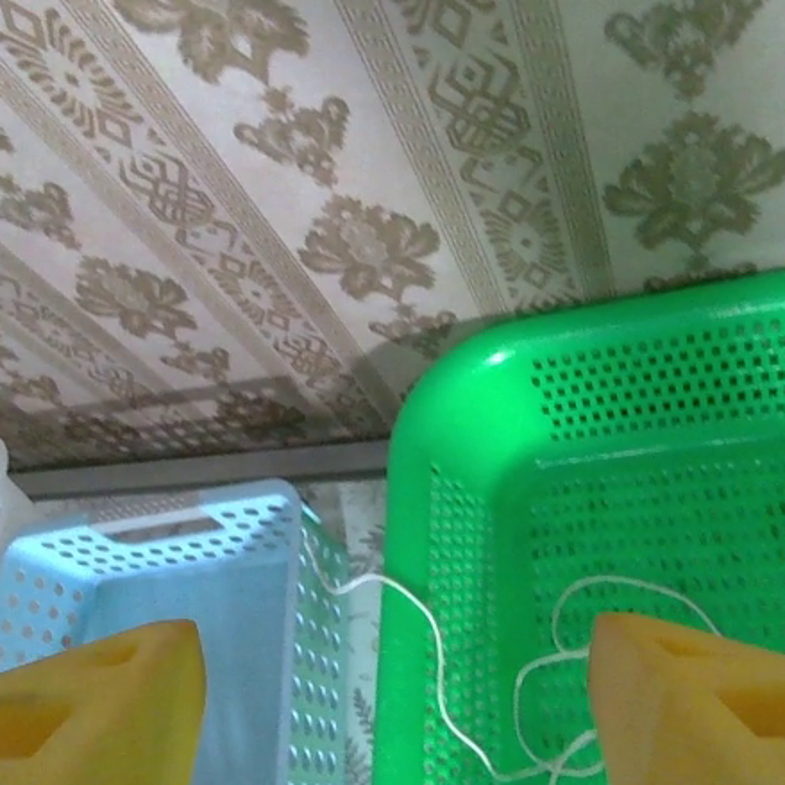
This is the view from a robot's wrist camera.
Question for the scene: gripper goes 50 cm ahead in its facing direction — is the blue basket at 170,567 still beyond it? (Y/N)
N.
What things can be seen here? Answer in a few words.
Two plastic baskets, white string, patterned wallpaper, yellow gripper fingers
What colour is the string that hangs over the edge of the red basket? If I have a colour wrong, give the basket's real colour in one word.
Green
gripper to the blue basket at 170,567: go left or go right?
I'm going with left.
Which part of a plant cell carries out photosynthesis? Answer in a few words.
The chloroplast
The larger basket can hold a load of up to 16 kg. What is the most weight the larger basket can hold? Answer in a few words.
16 kg
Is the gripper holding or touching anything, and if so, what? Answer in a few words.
Nothing, its fingers are apart
